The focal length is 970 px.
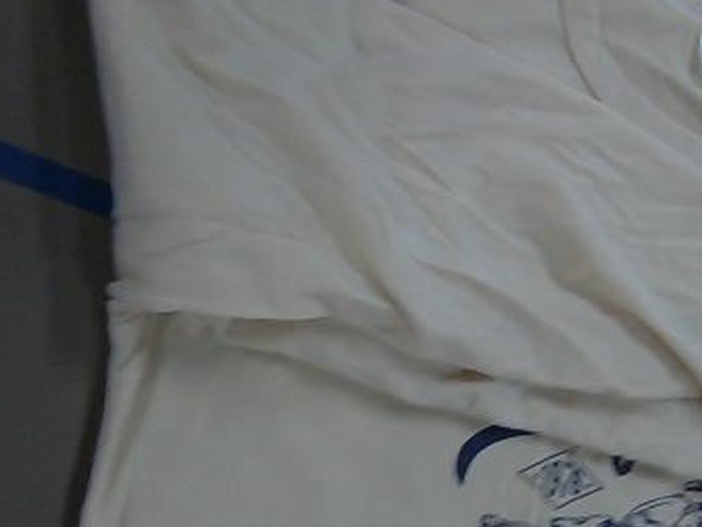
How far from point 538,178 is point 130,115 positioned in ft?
0.49

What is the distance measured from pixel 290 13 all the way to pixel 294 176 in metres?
0.05

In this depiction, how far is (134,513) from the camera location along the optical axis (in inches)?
11.27

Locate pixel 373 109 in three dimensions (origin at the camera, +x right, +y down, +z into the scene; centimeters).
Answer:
(0.8, -5.2, 33.5)

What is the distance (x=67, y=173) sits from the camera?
290 millimetres

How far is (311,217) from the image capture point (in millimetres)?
315

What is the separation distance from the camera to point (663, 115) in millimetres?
400

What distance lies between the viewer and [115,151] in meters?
0.29

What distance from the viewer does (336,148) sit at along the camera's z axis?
0.32 m

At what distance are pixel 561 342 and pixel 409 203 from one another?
0.08 metres

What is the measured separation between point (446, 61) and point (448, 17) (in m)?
0.02

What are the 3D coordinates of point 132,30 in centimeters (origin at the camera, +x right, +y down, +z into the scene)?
(-6.3, -6.8, 30.1)

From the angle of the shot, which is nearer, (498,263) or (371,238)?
(371,238)

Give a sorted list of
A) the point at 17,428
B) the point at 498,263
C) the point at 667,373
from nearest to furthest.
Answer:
the point at 17,428
the point at 498,263
the point at 667,373

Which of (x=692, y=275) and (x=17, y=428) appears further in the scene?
(x=692, y=275)

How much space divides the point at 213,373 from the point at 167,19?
107 mm

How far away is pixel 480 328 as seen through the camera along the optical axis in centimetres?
33.9

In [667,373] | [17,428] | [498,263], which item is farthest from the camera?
[667,373]

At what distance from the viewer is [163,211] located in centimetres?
29.5

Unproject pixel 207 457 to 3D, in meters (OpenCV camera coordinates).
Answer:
(-0.043, 0.059, 0.297)

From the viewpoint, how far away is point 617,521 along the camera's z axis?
0.37 m

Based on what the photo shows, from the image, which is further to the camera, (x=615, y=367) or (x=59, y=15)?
(x=615, y=367)

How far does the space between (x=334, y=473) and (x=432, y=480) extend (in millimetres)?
38
